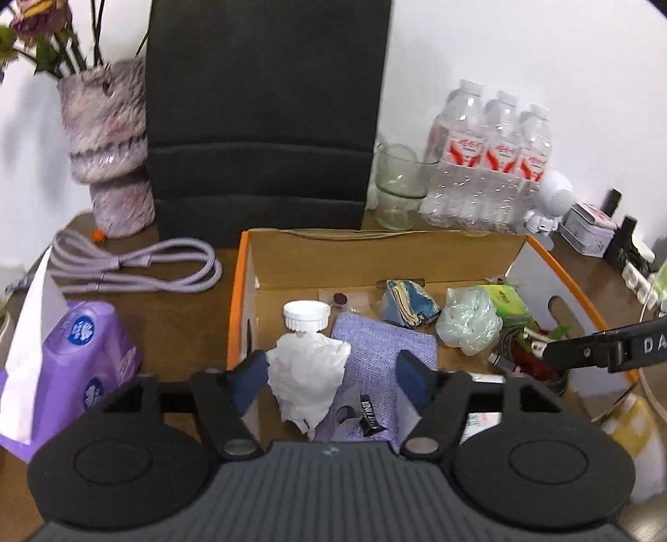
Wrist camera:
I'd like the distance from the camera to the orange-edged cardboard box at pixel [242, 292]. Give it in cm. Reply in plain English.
The distance between the lens and the orange-edged cardboard box at pixel [242, 292] is 21.9 cm.
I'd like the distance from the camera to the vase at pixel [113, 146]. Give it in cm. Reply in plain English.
The distance between the lens and the vase at pixel [113, 146] is 27.9 cm.
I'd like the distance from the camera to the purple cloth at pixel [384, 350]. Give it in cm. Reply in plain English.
The distance between the lens and the purple cloth at pixel [384, 350] is 26.4 cm.
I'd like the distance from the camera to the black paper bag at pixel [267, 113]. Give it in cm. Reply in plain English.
The distance between the lens and the black paper bag at pixel [267, 113] is 28.2 cm.
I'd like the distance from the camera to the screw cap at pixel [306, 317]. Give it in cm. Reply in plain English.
The distance between the lens and the screw cap at pixel [306, 317] is 25.9 cm.
